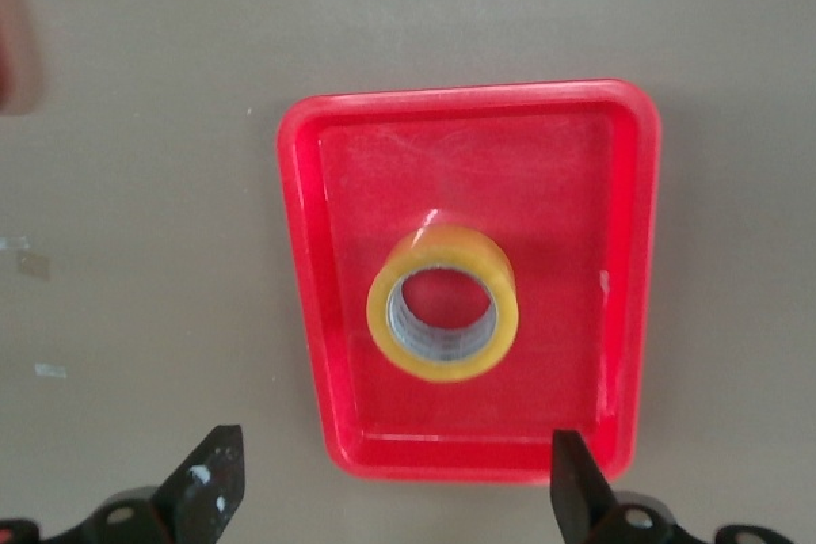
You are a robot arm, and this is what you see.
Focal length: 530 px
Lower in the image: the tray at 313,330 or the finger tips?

In the image, the finger tips appear lower than the tray at 313,330.

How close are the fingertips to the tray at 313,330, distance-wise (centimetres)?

I'd put it at 28.5 cm.

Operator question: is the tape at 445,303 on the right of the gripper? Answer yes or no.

Yes

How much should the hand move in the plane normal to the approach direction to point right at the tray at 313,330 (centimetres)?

Shift 8.9 cm left and 3.7 cm down.

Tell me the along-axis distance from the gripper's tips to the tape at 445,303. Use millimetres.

Around 279 mm forward.

